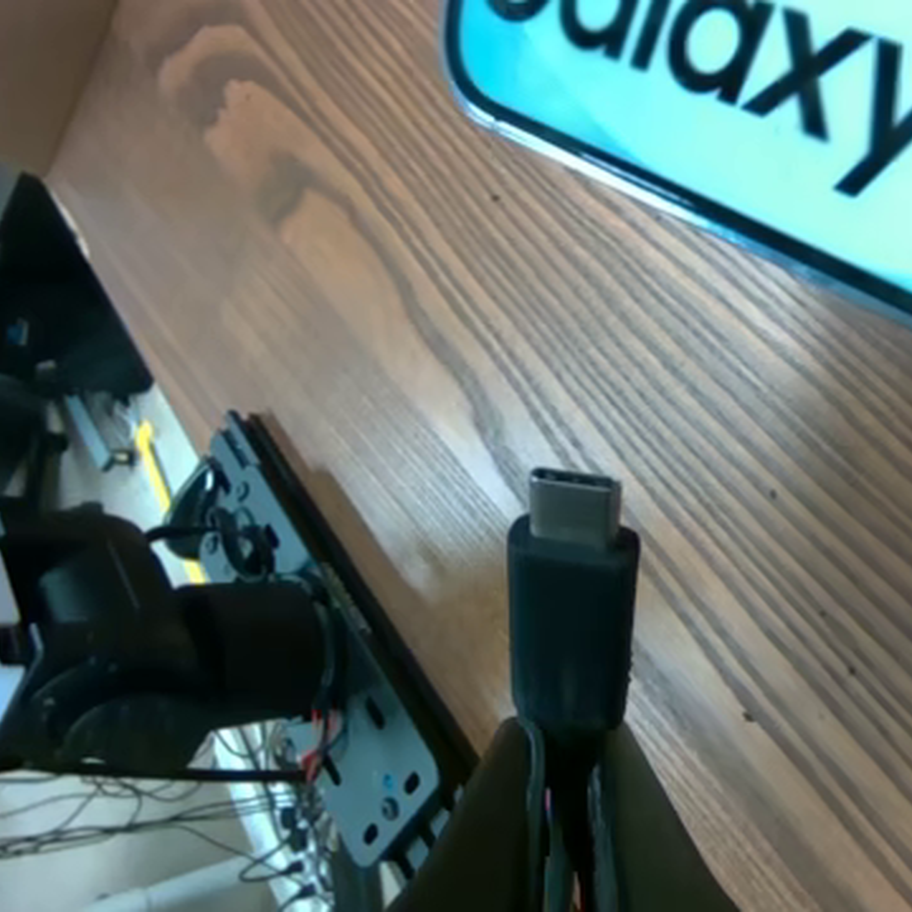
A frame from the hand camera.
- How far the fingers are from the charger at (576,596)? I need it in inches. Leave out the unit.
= 0.9
